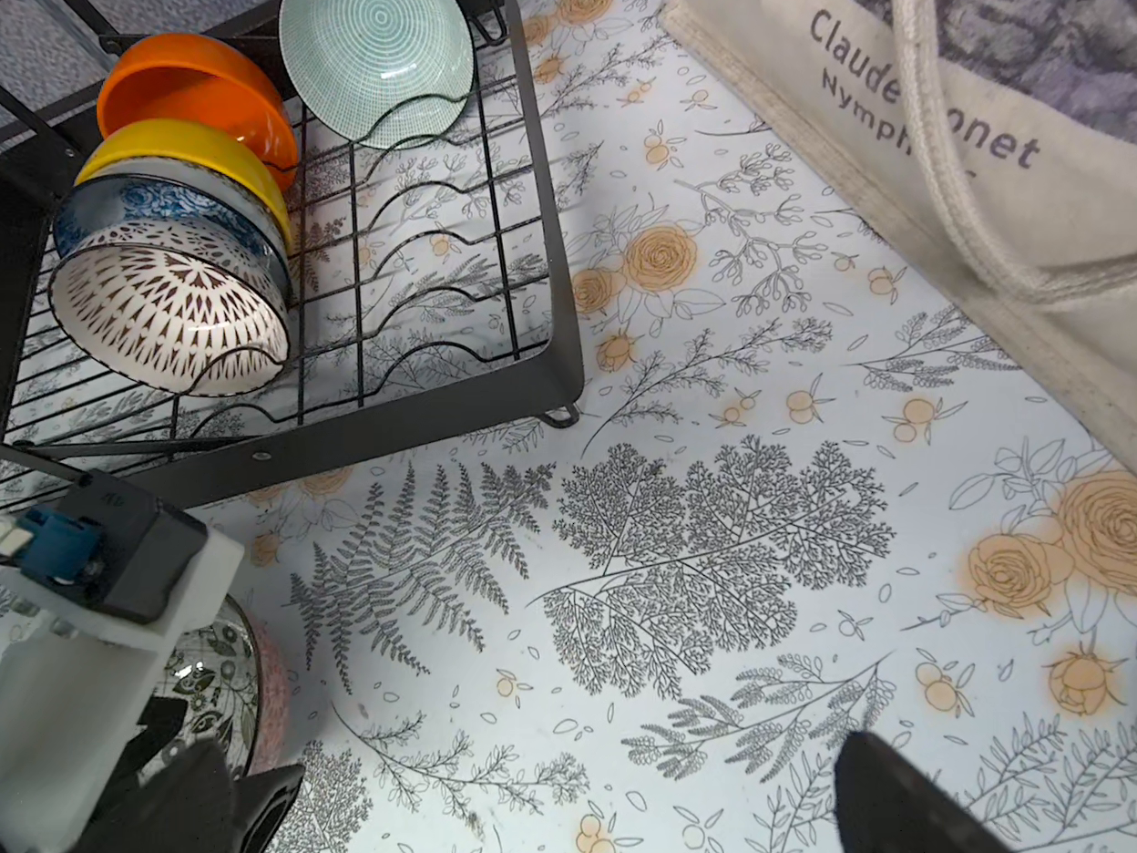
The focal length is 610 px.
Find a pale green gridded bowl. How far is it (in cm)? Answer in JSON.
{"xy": [370, 26], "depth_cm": 37.6}
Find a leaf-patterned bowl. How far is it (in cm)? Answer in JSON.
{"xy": [164, 296], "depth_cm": 36.4}
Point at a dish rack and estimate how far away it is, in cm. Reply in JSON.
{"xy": [431, 304], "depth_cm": 36.6}
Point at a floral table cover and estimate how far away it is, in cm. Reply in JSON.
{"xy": [595, 627], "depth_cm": 27.9}
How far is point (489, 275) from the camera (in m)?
0.361
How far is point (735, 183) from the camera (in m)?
0.334
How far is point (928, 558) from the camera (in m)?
0.248
